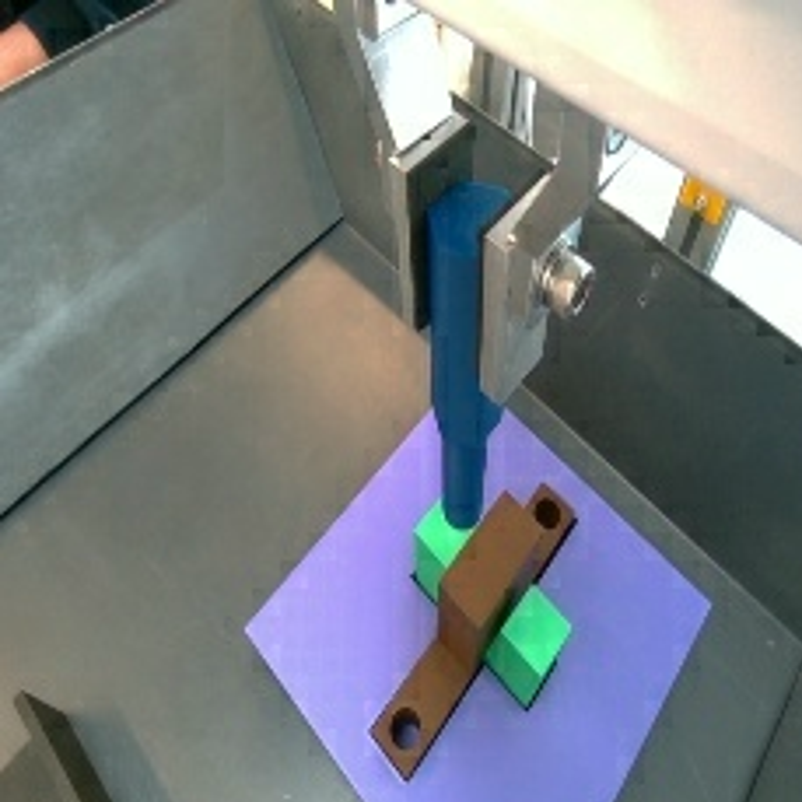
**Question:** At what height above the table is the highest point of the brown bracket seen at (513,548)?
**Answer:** roughly 0.134 metres

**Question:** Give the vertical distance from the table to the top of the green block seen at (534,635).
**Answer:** roughly 0.109 metres

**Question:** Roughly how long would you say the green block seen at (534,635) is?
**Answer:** roughly 0.055 metres

